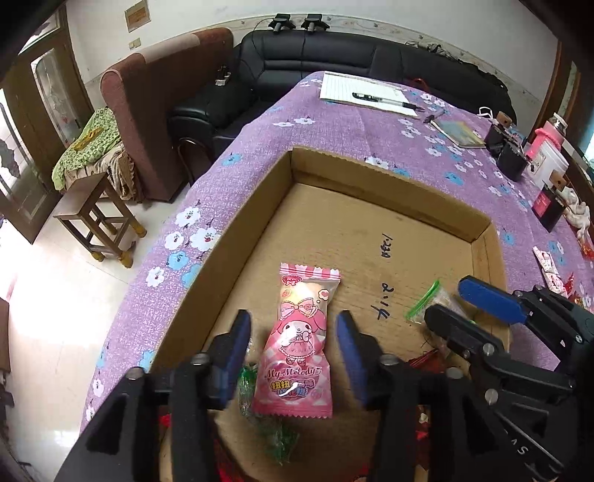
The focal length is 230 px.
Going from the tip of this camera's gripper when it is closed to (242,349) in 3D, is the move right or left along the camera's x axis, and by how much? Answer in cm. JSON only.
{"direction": "left", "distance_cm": 2.3}

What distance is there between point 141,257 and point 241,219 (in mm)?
1229

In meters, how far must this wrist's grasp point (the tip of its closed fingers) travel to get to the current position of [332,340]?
0.032

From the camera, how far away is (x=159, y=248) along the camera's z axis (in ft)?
0.559

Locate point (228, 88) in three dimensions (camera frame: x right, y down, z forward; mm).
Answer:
(-364, -934, 983)

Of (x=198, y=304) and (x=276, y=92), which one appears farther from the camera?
(x=276, y=92)

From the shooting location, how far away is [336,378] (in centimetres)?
12.5

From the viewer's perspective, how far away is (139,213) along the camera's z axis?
1.228 meters

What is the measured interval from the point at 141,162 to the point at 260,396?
1295 millimetres

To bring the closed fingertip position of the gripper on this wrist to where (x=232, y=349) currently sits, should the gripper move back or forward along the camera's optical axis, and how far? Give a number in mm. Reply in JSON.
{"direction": "back", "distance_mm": 45}

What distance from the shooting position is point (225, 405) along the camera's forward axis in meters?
0.063

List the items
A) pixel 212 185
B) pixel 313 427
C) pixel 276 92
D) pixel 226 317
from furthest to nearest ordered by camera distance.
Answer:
1. pixel 276 92
2. pixel 212 185
3. pixel 226 317
4. pixel 313 427

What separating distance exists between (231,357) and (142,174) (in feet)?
4.453

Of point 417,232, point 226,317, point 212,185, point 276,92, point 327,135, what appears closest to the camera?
point 226,317

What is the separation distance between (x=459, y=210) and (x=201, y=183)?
0.812 ft

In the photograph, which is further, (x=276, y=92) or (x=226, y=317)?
(x=276, y=92)

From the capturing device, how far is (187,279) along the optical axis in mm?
155

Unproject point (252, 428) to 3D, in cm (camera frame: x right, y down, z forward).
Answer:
(-2.5, 10.5, 10.8)

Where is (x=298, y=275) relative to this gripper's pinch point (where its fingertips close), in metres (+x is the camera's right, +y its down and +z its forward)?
(0.003, -0.022, 0.017)

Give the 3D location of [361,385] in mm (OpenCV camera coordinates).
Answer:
(24, 47, 70)

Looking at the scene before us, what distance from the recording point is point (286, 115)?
0.926 feet

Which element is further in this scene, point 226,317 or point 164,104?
point 164,104

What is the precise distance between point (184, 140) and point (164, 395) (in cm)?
125.5

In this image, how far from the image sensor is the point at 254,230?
0.168 m

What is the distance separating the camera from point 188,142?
1003 mm

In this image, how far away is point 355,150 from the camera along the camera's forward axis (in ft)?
0.789

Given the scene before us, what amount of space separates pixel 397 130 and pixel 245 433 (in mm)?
397
